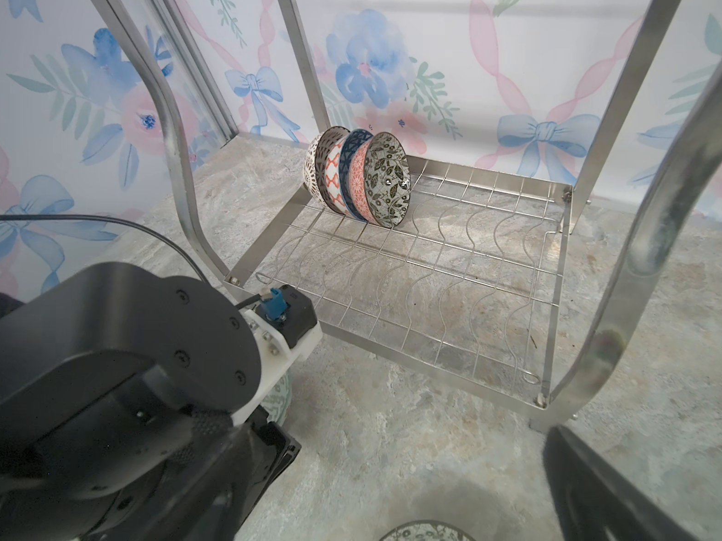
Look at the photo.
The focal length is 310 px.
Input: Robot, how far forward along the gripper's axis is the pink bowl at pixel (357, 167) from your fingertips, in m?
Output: 0.33 m
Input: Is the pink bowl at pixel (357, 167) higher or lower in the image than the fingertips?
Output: higher
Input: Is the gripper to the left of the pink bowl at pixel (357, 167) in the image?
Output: nope
